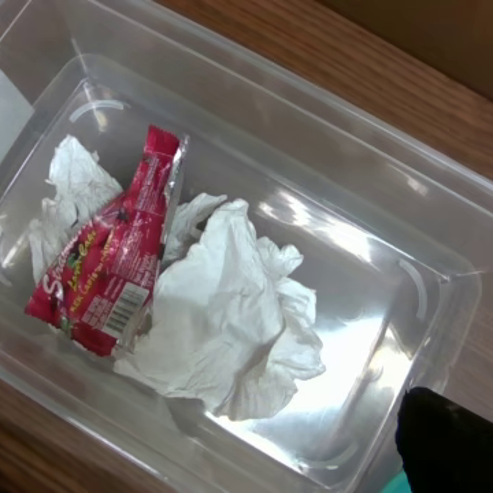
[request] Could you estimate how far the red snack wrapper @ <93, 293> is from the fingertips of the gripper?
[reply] 17.9 cm
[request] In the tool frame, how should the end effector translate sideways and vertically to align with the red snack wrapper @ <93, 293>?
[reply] 5.5 cm left; 6.9 cm down
